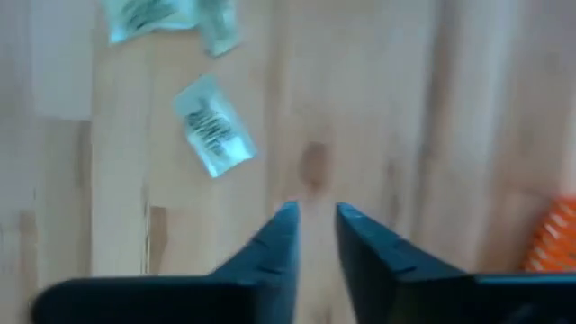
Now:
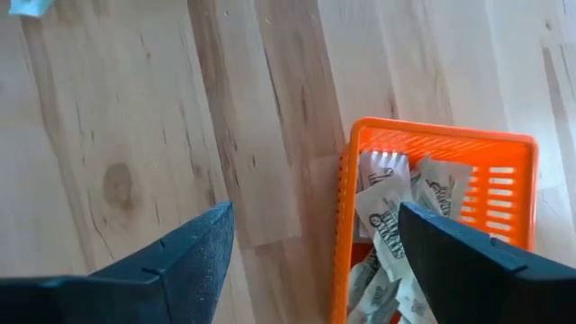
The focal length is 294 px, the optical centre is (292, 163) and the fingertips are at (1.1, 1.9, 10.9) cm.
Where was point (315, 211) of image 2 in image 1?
[497, 254]
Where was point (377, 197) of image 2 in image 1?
out of view
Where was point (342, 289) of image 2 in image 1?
out of view
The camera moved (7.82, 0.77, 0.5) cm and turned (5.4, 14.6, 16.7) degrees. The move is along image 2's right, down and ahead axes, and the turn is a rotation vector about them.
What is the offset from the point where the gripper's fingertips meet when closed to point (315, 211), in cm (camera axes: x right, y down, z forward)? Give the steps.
Same point in image 1: (497, 254)
Lens distortion: small
Corrected for the turn = (497, 254) rotated by (-5.4, -14.6, -16.7) degrees = (423, 224)
Shift in x = 423 − 315 = 108 px
Pixels from centre = 423 − 292 = 131 px
Depth = (focal length × move right − pixels from centre × move ahead) / shift = (294 × 7.82 − 131 × 0.5) / 108 = (2299.08 − 65.5) / 108 = 2233.58 / 108 = 20.7 cm
Right of the camera = (x − centre x) × depth / focal length = (315 − 292) × 20.7 / 294 = 1.6 cm
Down from the camera = (y − centre y) × depth / focal length = (211 − 163) × 20.7 / 294 = 3.4 cm
Offset = (right, down, depth) − fingertips = (1.6, 3.4, 20.7) − (1.1, 1.9, 10.9) = (0.5, 1.5, 9.8) cm
Would the fingertips close on that exact spot? no
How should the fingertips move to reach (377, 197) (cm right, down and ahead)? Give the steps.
Same point in image 1: out of view, so can't triangulate
Estimated depth ≈ 18.5 cm
Right of the camera = (x − centre x) × depth / focal length = (377 − 292) × 18.5 / 294 = 5.3 cm
Down from the camera = (y − centre y) × depth / focal length = (197 − 163) × 18.5 / 294 = 2.1 cm
Offset = (right, down, depth) − fingertips = (5.3, 2.1, 18.5) − (1.1, 1.9, 10.9) = (4.2, 0.2, 7.6) cm
Would the fingertips close on that exact spot? no
